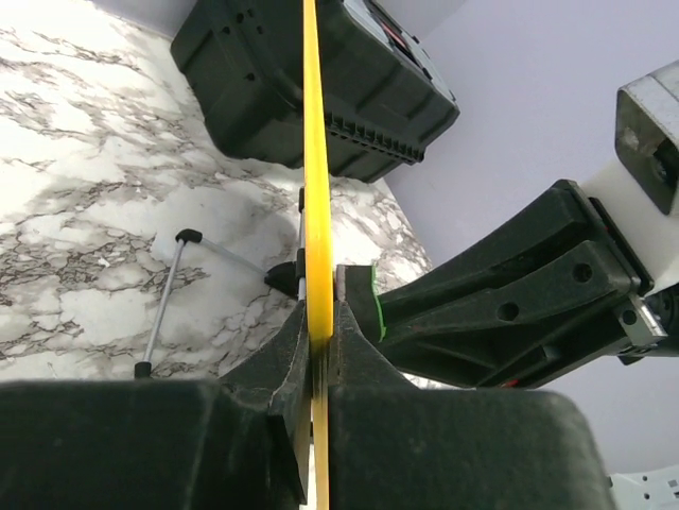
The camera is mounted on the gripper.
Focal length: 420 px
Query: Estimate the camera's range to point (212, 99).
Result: 48.6 cm
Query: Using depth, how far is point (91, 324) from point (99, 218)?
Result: 9.0 cm
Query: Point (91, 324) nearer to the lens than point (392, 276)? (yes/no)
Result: Yes
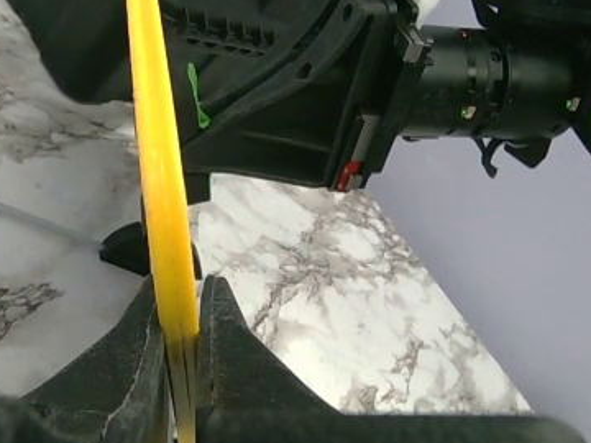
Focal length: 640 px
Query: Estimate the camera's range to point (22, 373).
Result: 31.3 cm
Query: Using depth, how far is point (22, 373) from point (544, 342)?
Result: 68.3 cm
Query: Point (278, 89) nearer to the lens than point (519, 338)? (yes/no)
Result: Yes
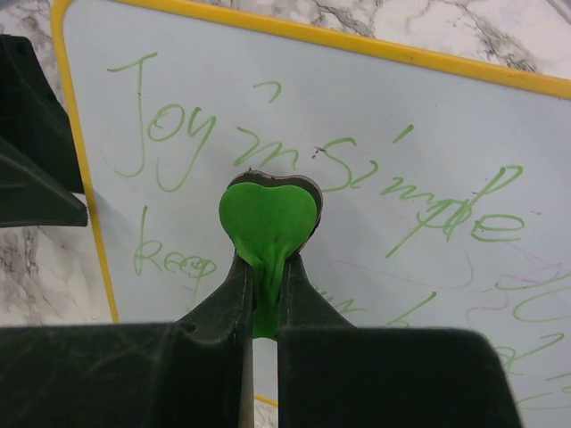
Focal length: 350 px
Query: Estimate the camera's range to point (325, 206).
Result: 17.3 cm
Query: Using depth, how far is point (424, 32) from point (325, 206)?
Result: 32.3 cm
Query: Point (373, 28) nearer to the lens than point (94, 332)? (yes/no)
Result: No
